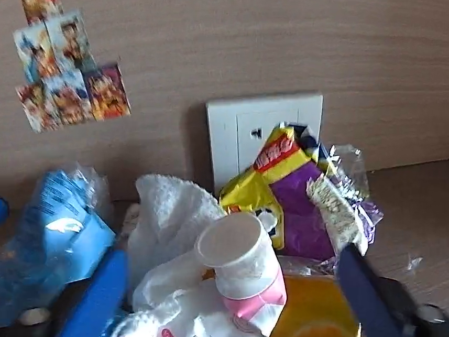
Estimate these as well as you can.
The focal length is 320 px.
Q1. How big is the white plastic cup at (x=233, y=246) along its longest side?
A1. I make the white plastic cup at (x=233, y=246) about 3.7 cm.

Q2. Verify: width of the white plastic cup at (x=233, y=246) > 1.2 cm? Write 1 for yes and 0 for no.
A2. 1

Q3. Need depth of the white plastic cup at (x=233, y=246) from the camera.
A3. 12.7 cm from the camera.

